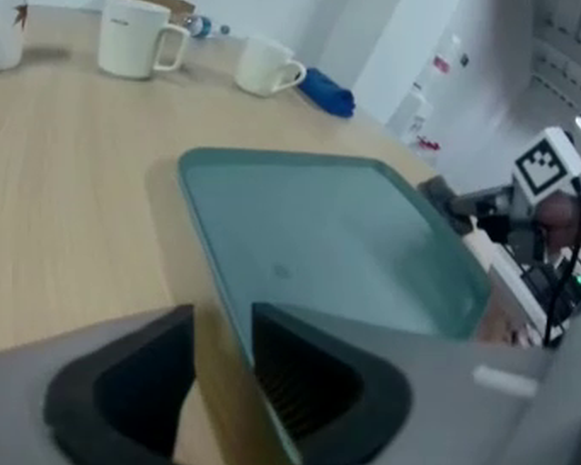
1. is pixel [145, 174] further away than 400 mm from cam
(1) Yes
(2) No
(2) No
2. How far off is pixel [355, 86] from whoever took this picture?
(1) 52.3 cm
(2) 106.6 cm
(2) 106.6 cm
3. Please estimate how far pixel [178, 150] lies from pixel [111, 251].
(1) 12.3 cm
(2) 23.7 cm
(1) 12.3 cm
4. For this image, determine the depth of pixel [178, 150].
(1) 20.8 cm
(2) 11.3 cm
(1) 20.8 cm
